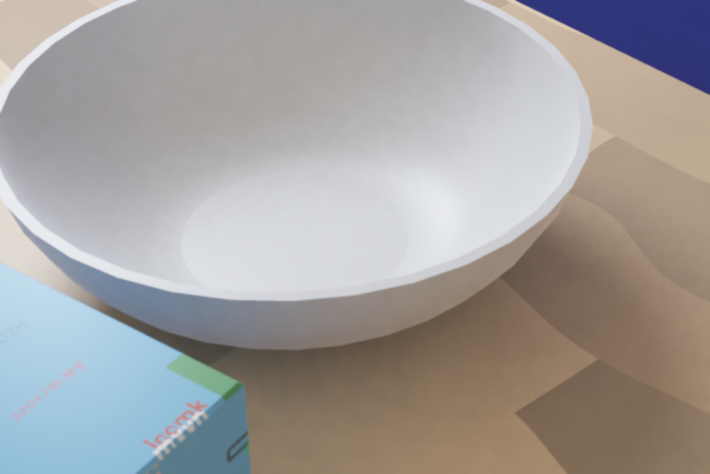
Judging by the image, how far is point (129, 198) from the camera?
412 mm

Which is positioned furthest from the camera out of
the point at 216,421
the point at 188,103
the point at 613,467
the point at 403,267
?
the point at 188,103

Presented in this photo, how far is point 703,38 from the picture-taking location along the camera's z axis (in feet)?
1.80

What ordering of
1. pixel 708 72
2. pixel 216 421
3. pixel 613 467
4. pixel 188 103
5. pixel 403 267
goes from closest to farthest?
1. pixel 216 421
2. pixel 613 467
3. pixel 403 267
4. pixel 188 103
5. pixel 708 72

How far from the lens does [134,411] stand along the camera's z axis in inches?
10.01

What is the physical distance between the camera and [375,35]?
0.44m

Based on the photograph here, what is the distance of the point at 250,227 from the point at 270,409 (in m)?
0.07

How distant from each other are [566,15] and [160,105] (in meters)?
0.22

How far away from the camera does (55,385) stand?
0.26 metres

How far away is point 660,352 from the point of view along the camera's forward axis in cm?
37.4

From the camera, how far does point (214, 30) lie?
439mm

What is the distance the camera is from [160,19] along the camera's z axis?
0.43 meters

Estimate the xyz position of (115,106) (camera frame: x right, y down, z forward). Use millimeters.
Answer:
(-68, -37, 423)

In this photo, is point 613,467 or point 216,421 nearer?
point 216,421

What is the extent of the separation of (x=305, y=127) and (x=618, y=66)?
0.362ft

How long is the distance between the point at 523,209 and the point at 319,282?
56 mm

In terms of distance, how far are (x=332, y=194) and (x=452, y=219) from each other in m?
0.04

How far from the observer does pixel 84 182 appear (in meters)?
0.41

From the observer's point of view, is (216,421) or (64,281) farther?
(64,281)

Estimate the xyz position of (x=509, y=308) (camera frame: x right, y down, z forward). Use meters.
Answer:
(0.040, 0.018, 0.388)

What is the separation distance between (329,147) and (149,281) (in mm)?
123

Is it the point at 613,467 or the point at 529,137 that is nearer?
the point at 613,467

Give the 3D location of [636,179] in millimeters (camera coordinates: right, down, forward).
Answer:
(81, -17, 433)
